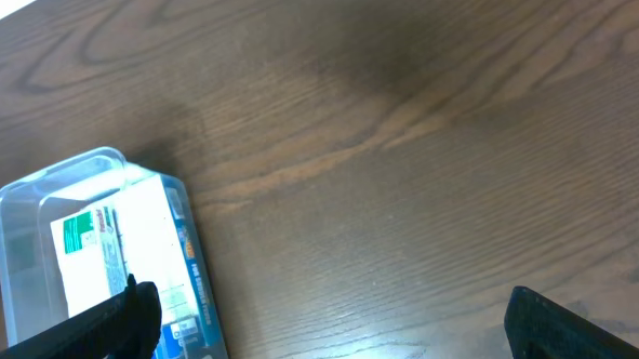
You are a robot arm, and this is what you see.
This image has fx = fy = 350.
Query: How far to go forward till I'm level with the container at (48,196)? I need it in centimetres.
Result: In the pointing direction, the distance still to close between the jaws and the container at (48,196) is 21.4 cm.
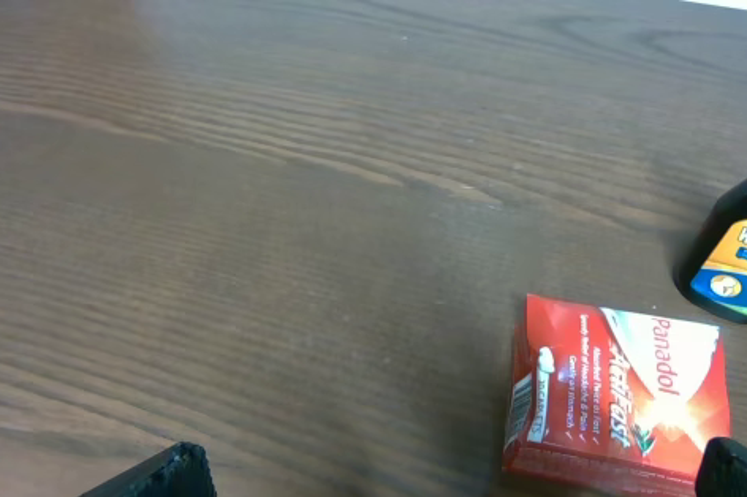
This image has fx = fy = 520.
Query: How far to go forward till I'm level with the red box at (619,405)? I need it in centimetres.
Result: In the pointing direction, the distance still to close between the jaws and the red box at (619,405) is 8.4 cm.
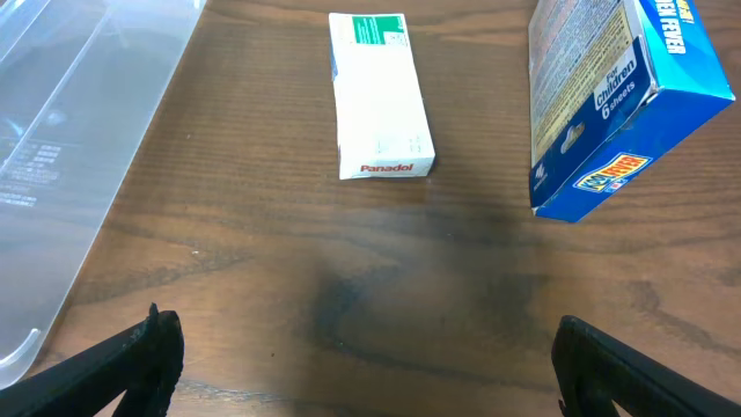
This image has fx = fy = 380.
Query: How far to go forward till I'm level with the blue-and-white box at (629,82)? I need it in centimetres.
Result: In the pointing direction, the distance still to close between the jaws and the blue-and-white box at (629,82) is 7.6 cm.
